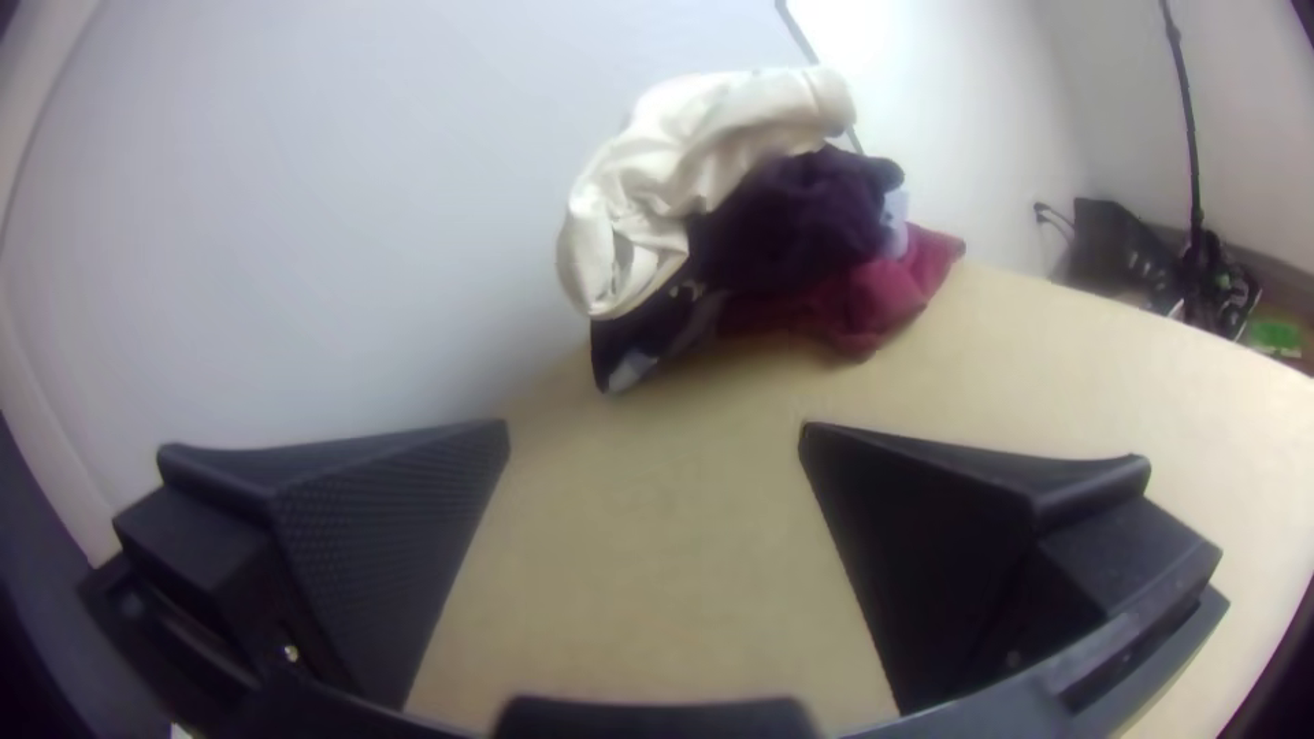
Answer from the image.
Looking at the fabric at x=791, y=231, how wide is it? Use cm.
around 7.7cm
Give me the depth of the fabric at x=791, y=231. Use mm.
around 264mm
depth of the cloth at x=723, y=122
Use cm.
around 26.0cm
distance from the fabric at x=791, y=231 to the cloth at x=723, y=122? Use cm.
around 7.6cm
